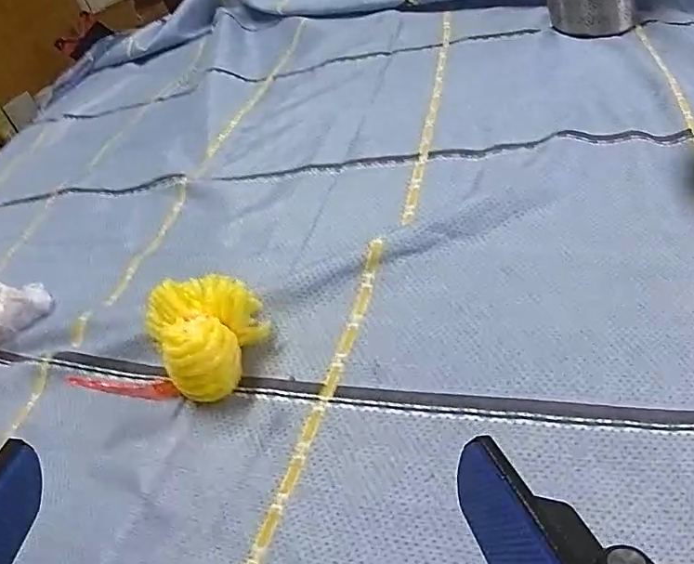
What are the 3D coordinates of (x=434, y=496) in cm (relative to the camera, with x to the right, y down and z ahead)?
(2.9, 6.6, 16.9)

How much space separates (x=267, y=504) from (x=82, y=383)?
0.128 metres

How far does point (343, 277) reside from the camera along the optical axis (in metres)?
0.256

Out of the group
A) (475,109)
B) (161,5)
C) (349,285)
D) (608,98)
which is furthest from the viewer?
(161,5)

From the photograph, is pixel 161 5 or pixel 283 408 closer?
pixel 283 408

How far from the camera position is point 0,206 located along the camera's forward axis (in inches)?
18.75

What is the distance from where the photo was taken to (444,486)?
17.1 centimetres

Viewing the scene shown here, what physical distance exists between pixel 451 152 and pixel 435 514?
0.662 feet

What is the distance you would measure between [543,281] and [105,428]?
19.4 centimetres

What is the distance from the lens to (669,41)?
1.070ft

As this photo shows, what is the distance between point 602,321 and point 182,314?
0.161 metres

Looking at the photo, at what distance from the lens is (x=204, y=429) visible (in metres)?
0.214

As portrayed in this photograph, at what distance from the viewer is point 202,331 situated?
0.210 m

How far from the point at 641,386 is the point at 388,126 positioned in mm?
228

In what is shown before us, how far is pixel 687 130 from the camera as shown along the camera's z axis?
255 millimetres

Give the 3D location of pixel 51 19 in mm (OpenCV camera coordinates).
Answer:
(-1275, -1199, 2114)

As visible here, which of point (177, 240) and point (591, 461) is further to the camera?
point (177, 240)

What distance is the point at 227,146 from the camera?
1.292 feet

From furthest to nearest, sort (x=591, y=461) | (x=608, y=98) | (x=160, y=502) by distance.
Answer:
(x=608, y=98) > (x=160, y=502) > (x=591, y=461)

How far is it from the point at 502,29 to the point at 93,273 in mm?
352

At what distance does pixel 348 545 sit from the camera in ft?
0.540

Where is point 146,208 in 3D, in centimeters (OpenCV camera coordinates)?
(-13.3, -5.0, 36.5)

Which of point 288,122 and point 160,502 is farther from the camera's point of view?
point 288,122
